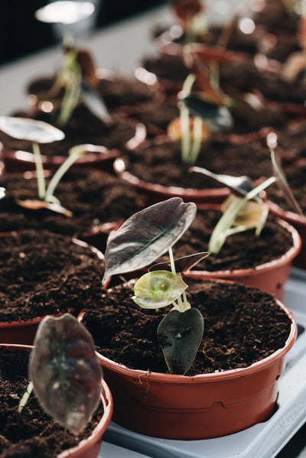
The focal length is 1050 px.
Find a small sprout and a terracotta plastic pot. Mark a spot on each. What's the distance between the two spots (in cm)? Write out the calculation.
Small sprout: pixel (160, 281), depth ≈ 56.7 cm
Terracotta plastic pot: pixel (196, 397), depth ≈ 58.2 cm
Difference across the image ≈ 6.8 cm
Depth difference = 58.2 - 56.7 = 1.5 cm
Straight-line distance = sqrt(difference across the image^2 + depth difference^2) = sqrt(6.8^2 + 1.5^2) = 7.0 cm
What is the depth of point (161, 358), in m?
0.597
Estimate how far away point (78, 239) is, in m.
0.753
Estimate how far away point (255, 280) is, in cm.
70.6
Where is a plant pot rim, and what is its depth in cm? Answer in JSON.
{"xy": [211, 375], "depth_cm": 57.6}
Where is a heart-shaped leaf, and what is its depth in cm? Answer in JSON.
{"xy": [66, 371], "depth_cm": 50.7}
